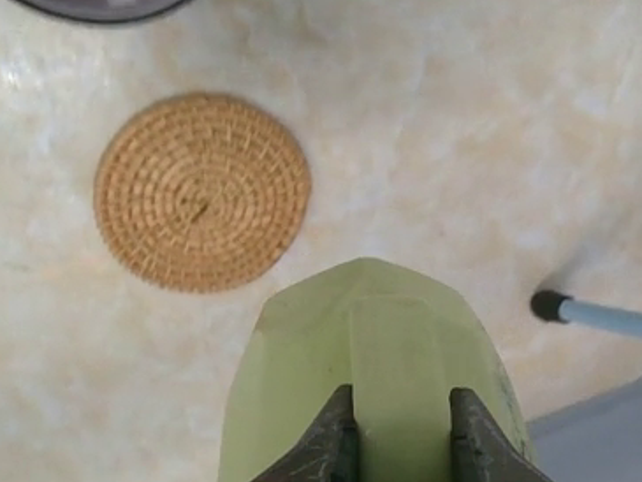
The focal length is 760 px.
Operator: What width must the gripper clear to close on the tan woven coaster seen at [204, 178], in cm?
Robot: 9.5 cm.
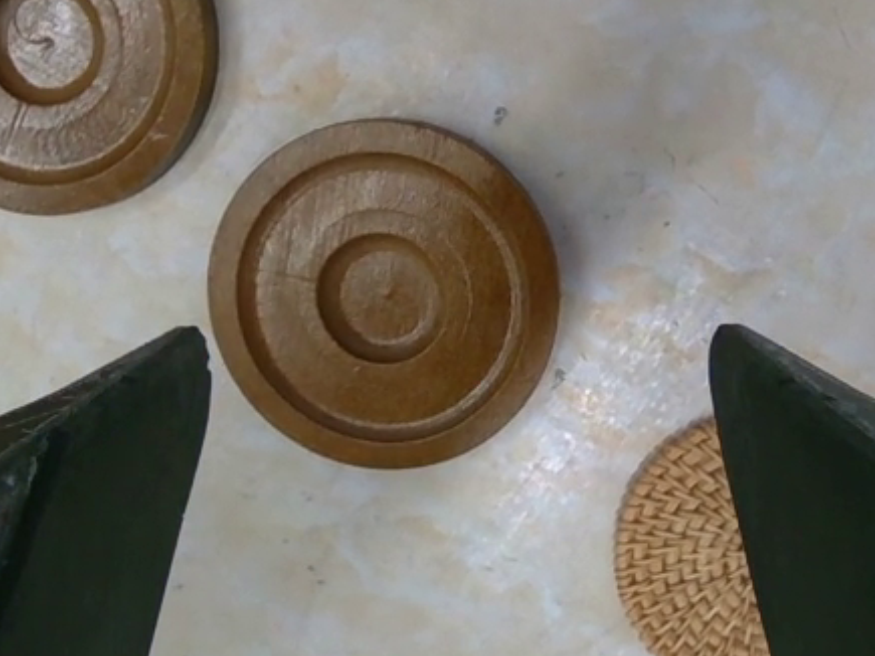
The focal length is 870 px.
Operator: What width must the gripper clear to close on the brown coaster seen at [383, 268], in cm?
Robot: 10.9 cm.
